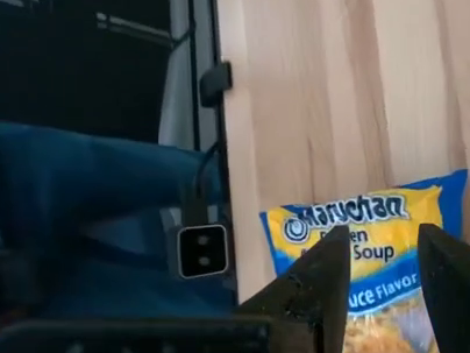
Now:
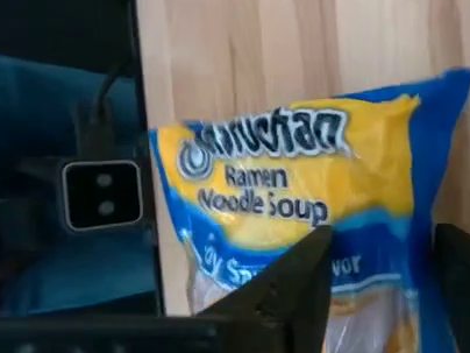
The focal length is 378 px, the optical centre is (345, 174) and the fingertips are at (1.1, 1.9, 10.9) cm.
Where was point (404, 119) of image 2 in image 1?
[435, 198]
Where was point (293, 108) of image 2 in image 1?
[371, 195]
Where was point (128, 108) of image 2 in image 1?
[215, 186]
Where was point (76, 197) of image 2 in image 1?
[184, 253]
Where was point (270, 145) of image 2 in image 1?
[356, 216]
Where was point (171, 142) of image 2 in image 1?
[278, 219]
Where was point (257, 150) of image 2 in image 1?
[346, 221]
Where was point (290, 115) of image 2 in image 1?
[369, 199]
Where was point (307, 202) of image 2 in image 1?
[381, 248]
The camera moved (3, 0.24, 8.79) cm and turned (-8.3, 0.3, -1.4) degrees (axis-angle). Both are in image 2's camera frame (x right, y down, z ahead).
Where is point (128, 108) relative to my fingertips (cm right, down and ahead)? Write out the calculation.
In image 1: (215, 186)
Lens distortion: small
With the camera's turn undone = (215, 186) rotated by (8.3, -0.3, 1.4) degrees = (212, 128)
Shift in x = 212 - 128 = 84 px
Pixels from centre = 212 - 345 = -133 px
Depth = (focal length * move right - pixels from centre * move ahead) / shift = (378 * 3 - (-133) * 8.79) / 84 = (1134 - (-1169.07)) / 84 = 2303.07 / 84 = 27.4 cm
Right of the camera ~ -15.9 cm
Down from the camera ~ -4.8 cm
From the fingertips = (right, down, depth) - fingertips = (-15.9, -4.8, 27.4) - (1.1, 1.9, 10.9) = (-17.0, -6.7, 16.5) cm
Between the fingers? no
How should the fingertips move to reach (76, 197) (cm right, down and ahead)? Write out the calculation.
In image 1: (184, 253)
Lens distortion: small
With the camera's turn undone = (184, 253) rotated by (8.3, -0.3, 1.4) degrees = (183, 193)
Shift in x = 183 - 76 = 107 px
Pixels from centre = 183 - 345 = -162 px
Depth = (focal length * move right - pixels from centre * move ahead) / shift = (378 * 3 - (-162) * 8.79) / 107 = (1134 - (-1423.98)) / 107 = 2557.98 / 107 = 23.9 cm
Right of the camera ~ -17.3 cm
Down from the camera ~ 1.5 cm
From the fingertips = (right, down, depth) - fingertips = (-17.3, 1.5, 23.9) - (1.1, 1.9, 10.9) = (-18.4, -0.4, 13.0) cm
Between the fingers? no
